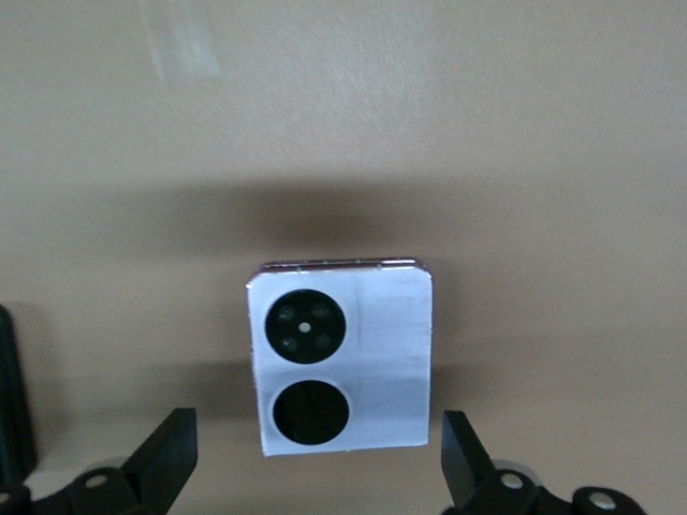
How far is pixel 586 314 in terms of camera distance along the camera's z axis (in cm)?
18.9

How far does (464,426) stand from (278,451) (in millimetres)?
86

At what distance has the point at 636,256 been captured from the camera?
0.601 feet

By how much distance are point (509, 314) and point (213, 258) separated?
0.431ft

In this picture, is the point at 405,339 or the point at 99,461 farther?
the point at 99,461

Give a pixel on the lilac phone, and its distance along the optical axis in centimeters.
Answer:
[342,354], 16.9 centimeters

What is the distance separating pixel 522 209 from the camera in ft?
0.572

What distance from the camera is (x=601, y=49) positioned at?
0.527ft

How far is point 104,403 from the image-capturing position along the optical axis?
0.607 feet

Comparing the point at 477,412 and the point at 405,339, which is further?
the point at 477,412

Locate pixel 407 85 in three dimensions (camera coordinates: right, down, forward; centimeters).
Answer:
(2.3, -6.8, 15.9)

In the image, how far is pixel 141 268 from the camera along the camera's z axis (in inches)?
6.73

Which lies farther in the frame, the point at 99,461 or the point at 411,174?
the point at 99,461

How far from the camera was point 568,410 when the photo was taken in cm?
20.1

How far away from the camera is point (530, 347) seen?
0.627 ft

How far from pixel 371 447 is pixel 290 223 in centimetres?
10.4

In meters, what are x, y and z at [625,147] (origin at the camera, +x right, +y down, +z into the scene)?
(0.115, -0.048, 0.171)

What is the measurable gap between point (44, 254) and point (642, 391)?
0.909ft
